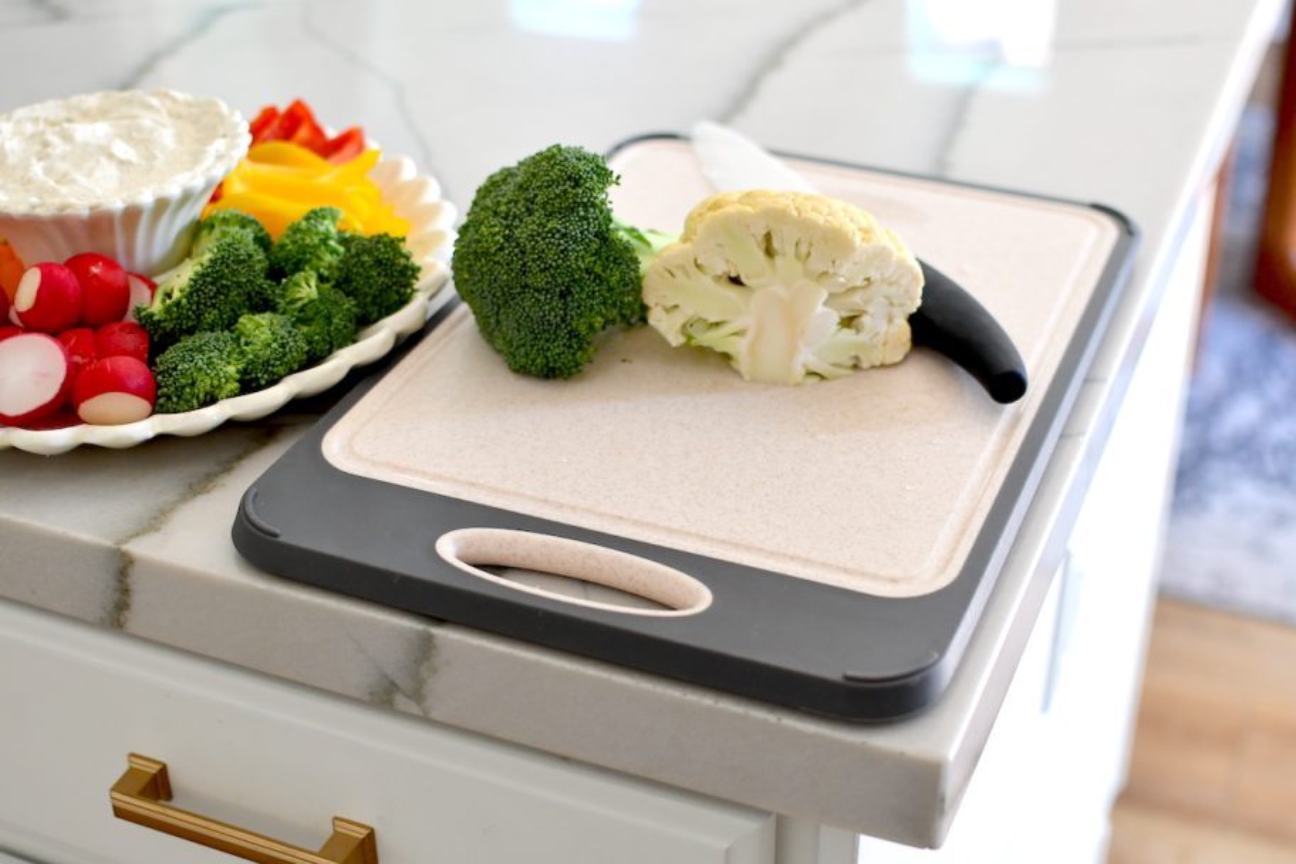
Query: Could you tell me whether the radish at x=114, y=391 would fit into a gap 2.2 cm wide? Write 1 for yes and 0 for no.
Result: 0
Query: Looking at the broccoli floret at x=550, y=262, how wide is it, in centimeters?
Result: 10.1 cm
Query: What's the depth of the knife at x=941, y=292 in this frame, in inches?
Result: 40.0 in
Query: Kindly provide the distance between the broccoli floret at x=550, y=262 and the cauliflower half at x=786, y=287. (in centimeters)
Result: 10.3 cm
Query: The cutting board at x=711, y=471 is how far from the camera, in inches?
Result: 37.4 in
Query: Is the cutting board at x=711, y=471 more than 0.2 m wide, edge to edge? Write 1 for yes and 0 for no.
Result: 1
